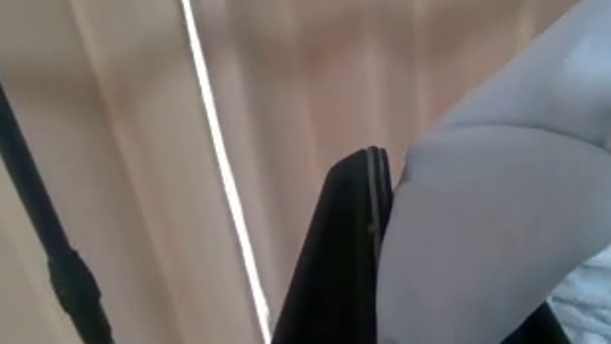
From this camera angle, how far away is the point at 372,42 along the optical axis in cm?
78.8

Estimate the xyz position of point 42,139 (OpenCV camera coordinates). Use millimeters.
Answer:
(-311, -38, 786)

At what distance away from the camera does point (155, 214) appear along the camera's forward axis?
2.836 feet

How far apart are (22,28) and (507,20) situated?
55.6cm

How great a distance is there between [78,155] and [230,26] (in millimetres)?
246

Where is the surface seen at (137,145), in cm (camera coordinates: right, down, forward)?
(-20.6, -3.3, 80.8)

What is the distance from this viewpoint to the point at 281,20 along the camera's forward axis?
0.755 m

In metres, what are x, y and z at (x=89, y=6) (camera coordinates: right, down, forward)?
(-0.229, -0.176, 0.709)

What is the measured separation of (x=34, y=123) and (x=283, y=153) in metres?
0.299

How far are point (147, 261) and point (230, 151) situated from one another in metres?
0.206

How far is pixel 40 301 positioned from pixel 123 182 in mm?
244

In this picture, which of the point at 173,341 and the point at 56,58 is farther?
the point at 173,341

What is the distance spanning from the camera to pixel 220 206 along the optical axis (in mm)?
875

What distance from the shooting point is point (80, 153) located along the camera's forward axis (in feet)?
2.631

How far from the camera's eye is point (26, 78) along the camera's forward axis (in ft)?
2.446

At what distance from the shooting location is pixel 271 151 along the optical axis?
0.846 metres

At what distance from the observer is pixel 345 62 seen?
796mm

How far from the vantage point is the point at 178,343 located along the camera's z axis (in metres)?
0.992

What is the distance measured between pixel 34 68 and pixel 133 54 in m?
0.109
